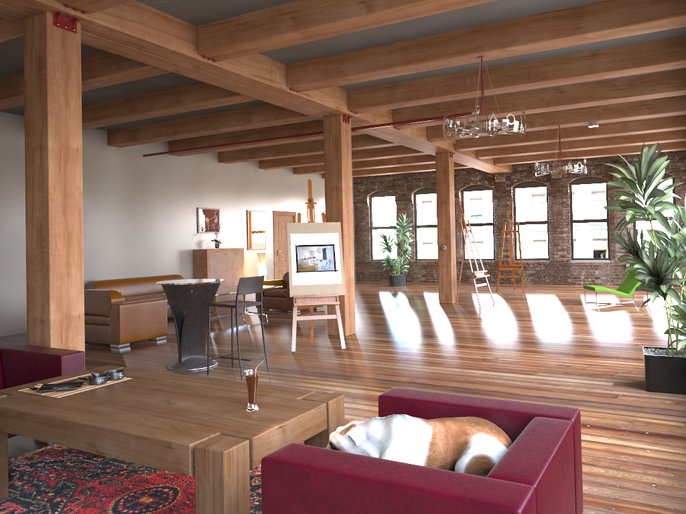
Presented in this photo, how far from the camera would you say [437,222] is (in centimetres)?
1217

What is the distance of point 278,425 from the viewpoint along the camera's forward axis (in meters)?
2.49

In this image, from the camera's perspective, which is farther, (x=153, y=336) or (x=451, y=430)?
(x=153, y=336)

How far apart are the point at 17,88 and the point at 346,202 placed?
4310mm

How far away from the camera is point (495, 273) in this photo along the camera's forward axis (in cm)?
1644

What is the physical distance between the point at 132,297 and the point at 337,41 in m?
6.36

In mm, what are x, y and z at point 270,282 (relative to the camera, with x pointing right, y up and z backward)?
(-1426, -1054, -11750)

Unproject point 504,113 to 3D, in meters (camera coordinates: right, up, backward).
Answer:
(1.50, 1.08, -5.51)

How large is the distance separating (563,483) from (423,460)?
1.61 feet

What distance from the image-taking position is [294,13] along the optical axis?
200 inches

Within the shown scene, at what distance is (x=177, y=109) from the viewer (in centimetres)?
792

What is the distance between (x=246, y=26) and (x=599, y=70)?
393cm

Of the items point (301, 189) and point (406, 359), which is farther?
point (301, 189)

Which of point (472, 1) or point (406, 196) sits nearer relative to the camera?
point (472, 1)

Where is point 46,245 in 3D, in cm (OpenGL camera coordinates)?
(-220, -12, -440)

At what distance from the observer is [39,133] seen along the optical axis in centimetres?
445

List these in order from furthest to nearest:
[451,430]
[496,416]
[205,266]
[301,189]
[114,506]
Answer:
[301,189] > [205,266] > [114,506] > [496,416] > [451,430]

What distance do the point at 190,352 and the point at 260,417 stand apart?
4.04 meters

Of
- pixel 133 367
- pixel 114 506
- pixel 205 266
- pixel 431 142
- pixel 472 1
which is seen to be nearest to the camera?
pixel 114 506

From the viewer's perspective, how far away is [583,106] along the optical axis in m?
8.24

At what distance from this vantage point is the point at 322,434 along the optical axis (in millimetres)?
2853

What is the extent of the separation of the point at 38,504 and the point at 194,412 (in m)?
1.06

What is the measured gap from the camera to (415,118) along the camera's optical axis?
9.27 metres
